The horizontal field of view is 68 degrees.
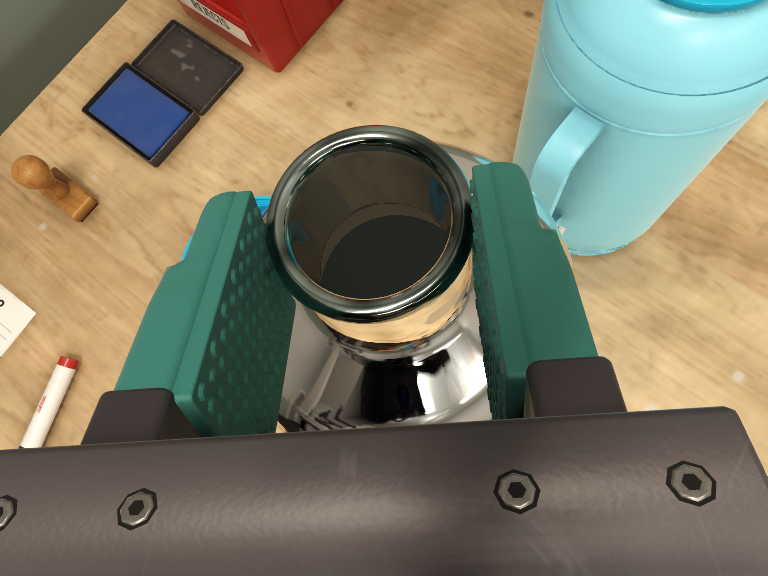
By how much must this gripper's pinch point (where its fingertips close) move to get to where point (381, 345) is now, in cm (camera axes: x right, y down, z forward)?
(0.2, 2.5, 1.5)

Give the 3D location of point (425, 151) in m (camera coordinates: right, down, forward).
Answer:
(0.009, -0.030, 0.126)

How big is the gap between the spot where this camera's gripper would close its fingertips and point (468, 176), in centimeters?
5.2

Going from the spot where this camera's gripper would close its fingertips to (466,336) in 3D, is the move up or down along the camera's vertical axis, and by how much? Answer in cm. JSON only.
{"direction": "down", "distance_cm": 2.3}

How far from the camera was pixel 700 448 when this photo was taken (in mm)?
61

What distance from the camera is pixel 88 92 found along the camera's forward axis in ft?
2.058

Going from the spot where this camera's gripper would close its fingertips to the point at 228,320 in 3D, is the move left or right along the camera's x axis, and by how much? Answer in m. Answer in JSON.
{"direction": "left", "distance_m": 0.025}

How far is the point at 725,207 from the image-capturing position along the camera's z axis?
1.662 ft

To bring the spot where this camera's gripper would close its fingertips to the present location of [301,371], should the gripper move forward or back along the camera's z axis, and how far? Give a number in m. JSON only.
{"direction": "forward", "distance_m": 0.027}

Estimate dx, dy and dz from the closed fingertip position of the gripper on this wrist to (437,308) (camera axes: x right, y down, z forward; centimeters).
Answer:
(1.5, 1.5, 0.3)

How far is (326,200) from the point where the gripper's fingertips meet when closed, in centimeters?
2.9

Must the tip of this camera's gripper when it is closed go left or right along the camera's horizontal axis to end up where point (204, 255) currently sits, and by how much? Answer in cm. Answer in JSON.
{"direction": "left", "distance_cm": 3.1}

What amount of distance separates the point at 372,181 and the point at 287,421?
0.244 feet

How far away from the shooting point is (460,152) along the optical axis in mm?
179

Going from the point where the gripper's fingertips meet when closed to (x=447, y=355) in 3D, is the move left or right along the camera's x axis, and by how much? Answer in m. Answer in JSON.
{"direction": "right", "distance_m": 0.019}

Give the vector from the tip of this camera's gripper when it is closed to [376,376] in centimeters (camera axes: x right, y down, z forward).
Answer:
(0.0, 3.4, 2.0)

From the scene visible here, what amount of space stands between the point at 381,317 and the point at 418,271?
228 millimetres

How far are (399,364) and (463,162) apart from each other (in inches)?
2.63

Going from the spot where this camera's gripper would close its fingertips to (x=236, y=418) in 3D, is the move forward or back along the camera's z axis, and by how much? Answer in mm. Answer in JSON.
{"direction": "back", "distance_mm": 31}

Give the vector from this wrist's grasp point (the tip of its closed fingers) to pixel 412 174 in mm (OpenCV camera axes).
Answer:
(10, -19, 17)
